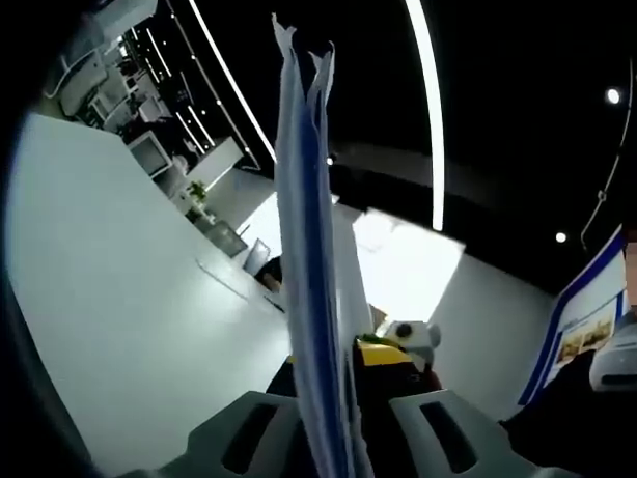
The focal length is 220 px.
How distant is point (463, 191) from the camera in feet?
7.039

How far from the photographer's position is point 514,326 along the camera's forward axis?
1621 millimetres

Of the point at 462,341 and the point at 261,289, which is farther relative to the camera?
the point at 462,341

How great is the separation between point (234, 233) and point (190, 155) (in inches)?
56.09

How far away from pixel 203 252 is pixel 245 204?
478.9 cm

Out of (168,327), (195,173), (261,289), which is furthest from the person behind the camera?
(195,173)

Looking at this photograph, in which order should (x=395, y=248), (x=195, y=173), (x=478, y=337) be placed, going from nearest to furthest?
(x=478, y=337) → (x=395, y=248) → (x=195, y=173)

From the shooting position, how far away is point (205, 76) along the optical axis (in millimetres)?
3405

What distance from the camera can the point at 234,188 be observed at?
5878mm

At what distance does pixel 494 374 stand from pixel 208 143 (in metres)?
8.672

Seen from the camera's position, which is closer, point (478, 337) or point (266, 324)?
point (266, 324)

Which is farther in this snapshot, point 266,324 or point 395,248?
point 395,248

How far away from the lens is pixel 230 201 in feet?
18.026

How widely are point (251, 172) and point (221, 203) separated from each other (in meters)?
1.306

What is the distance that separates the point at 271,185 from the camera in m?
5.225

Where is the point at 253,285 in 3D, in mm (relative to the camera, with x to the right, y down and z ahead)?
(-305, 215, 974)

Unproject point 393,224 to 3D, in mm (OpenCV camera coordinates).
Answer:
(1158, -227, 3242)

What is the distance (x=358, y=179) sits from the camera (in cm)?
346.5

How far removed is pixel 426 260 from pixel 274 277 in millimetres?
2090

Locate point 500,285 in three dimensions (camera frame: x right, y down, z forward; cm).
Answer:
(225.2, 59.3, 198.7)

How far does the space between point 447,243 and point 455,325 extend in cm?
118.4

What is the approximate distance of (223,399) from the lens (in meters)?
0.123

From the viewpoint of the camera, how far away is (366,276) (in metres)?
2.886
